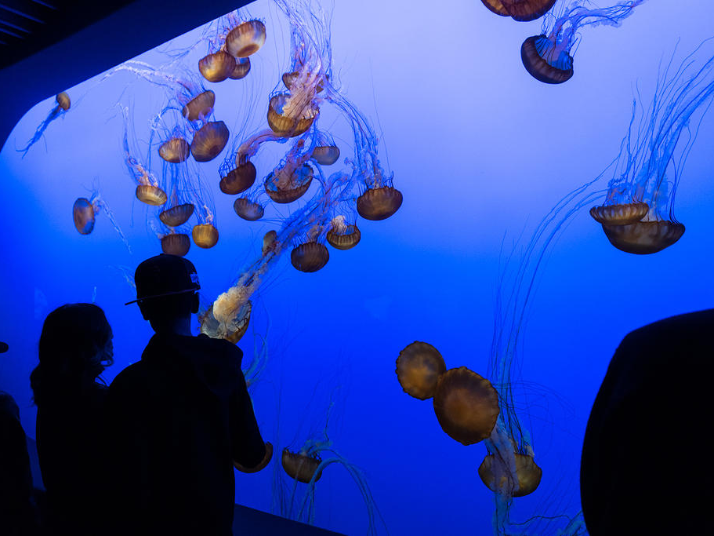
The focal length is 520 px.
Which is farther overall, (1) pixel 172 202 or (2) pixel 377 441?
(1) pixel 172 202

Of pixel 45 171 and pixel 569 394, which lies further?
pixel 45 171

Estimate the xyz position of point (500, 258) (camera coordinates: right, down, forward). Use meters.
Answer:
(0.53, -0.03, 1.92)

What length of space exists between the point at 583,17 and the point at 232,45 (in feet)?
5.64

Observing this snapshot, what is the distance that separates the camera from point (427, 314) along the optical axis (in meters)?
2.07

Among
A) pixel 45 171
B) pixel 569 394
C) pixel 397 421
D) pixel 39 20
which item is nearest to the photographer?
pixel 569 394

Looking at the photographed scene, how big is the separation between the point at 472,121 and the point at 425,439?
124cm

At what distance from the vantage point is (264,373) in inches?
101

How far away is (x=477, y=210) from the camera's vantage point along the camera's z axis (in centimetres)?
197

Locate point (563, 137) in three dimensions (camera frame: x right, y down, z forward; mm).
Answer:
(715, -451, 1803)

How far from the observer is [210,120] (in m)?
2.83

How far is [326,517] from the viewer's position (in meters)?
2.28

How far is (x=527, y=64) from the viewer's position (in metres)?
1.91

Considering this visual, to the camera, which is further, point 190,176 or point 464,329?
point 190,176

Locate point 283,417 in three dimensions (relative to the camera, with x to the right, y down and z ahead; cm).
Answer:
(-35, 71, 247)

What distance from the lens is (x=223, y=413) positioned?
1.27 metres

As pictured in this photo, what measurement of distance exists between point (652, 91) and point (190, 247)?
229cm

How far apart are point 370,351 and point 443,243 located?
1.80ft

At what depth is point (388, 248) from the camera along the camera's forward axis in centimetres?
221

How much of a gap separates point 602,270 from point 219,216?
191 centimetres

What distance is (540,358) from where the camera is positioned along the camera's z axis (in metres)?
1.81

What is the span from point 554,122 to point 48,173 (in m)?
3.46

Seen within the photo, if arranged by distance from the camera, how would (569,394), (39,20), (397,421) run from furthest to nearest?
(39,20)
(397,421)
(569,394)
